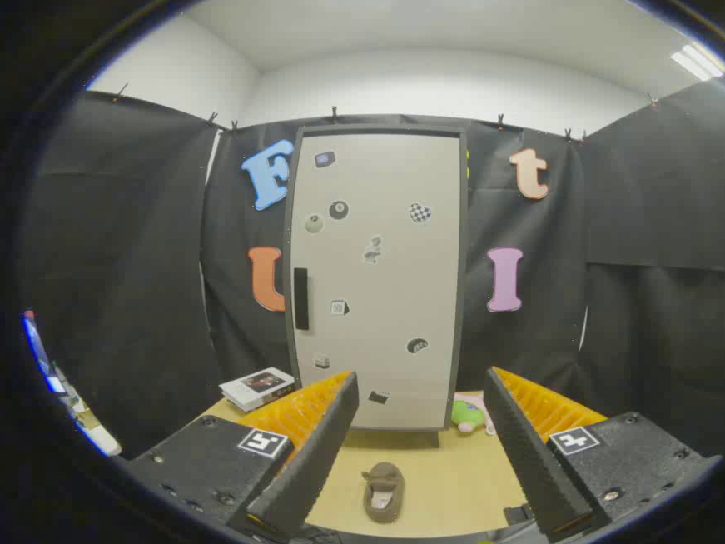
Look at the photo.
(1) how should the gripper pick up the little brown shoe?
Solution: gently pinch it by its sides
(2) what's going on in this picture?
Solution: a gripper with two orange-backed fingers is facing a light-coloured cabinet covered in stickers, with a small brown shoe on the wooden surface in front and black sheets with colourful letters behind.
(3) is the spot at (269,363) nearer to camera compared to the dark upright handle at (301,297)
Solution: No
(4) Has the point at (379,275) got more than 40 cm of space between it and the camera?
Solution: Yes
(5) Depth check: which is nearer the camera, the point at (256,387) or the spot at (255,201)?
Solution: The point at (256,387) is closer to the camera.
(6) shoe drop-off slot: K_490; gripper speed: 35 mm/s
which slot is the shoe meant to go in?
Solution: K_490
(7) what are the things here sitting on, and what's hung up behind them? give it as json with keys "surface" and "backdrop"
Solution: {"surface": "light wooden tabletop", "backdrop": "black sheets with colourful letters"}
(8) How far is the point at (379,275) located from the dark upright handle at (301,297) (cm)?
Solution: Around 17.7 cm.
